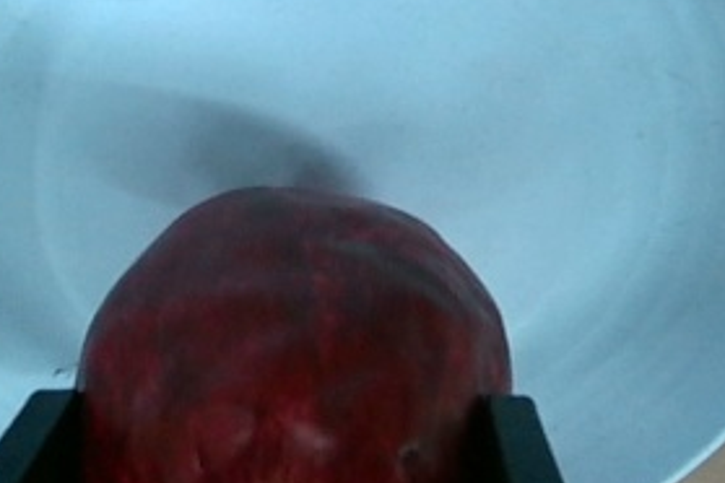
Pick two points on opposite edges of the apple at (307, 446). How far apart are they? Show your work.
True span ≈ 5.1 cm
Edges: (84, 446), (466, 446)
Span in the image = 466 − 84 = 382 px
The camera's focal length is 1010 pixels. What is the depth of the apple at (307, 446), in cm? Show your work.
Depth = focal length × true span ÷ span in the image = 1010 × 5.1 ÷ 382 = 13.5 cm
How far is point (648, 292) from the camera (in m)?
0.222
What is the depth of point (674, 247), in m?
0.216
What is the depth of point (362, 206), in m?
0.155
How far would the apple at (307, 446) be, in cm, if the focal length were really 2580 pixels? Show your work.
Depth = focal length × true span ÷ span in the image = 2580 × 5.1 ÷ 382 = 34.4 cm
